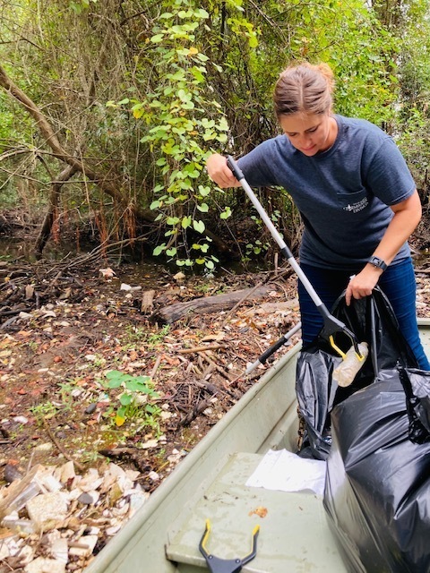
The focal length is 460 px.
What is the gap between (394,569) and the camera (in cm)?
108

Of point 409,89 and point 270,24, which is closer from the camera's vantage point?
point 270,24

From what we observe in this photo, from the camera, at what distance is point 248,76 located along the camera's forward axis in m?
5.57

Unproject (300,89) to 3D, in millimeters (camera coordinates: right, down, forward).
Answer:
(290, -669, 1557)

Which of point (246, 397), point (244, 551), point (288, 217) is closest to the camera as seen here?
point (244, 551)

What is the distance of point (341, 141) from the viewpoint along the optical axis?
1.65m

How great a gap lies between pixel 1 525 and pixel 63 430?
0.77 m

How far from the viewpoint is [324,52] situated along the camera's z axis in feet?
16.6

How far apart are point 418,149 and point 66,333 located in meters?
6.52

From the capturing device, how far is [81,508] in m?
2.09

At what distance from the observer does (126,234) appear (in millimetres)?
6988

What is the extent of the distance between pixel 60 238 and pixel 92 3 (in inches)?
170

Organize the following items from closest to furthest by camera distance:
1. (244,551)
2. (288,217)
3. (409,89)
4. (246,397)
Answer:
(244,551), (246,397), (288,217), (409,89)

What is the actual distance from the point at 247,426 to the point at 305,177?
3.69ft

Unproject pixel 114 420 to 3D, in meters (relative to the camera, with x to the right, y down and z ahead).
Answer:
(-0.60, 0.80, 2.74)

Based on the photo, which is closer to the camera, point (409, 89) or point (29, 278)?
point (29, 278)

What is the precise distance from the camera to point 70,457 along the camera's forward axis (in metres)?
2.44

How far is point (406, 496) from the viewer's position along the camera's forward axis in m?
1.07

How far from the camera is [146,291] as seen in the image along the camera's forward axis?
5594mm

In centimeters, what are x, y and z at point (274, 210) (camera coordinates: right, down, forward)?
(83, -106, 643)

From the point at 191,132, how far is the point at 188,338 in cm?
171

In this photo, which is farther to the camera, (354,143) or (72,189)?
(72,189)

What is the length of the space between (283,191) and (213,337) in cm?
315
